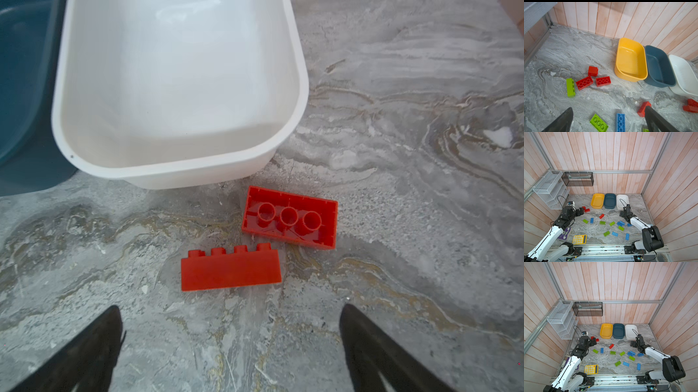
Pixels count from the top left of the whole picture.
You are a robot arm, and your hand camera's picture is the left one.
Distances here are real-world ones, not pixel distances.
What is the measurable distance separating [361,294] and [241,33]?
26.0cm

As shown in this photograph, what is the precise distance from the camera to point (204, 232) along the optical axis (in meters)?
0.182

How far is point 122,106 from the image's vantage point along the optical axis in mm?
191

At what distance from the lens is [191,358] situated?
0.513ft

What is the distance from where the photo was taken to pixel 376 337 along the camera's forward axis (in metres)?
0.080

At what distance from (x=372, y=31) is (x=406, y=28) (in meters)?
0.035

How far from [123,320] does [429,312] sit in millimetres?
228

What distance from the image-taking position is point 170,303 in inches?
6.49

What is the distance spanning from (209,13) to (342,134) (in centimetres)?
19.5

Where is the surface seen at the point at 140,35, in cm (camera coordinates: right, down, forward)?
(-13.4, -16.5, 22.2)

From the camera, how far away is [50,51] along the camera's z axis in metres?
0.137

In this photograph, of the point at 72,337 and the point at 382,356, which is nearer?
the point at 382,356

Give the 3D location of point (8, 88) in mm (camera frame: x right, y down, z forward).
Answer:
(-274, -109, 199)

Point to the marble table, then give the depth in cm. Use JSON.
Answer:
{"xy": [424, 220], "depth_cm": 19.6}

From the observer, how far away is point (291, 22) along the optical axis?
0.156 meters

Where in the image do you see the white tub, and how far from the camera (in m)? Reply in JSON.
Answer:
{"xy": [175, 169], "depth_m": 0.125}

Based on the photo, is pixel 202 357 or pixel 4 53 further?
pixel 4 53

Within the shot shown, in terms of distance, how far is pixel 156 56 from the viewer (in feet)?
0.722

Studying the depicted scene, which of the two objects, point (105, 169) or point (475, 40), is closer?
point (105, 169)
